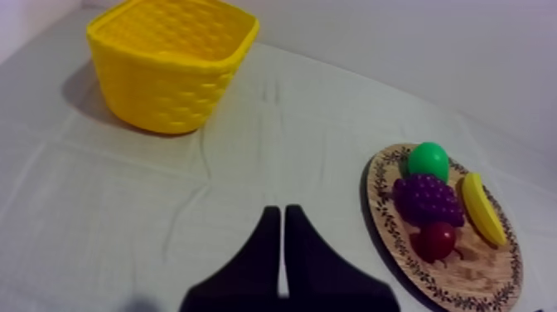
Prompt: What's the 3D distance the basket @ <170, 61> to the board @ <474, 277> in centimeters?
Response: 46.9 cm.

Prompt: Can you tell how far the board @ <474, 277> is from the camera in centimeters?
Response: 36.4 cm.

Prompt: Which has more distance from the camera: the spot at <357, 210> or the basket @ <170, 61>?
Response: The spot at <357, 210>.

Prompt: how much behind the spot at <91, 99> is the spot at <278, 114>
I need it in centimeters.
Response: 11.0 cm.

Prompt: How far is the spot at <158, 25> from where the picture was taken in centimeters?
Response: 46.8 cm.

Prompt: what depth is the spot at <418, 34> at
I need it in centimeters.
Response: 63.8 cm.

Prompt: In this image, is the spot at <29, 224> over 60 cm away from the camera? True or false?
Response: False.

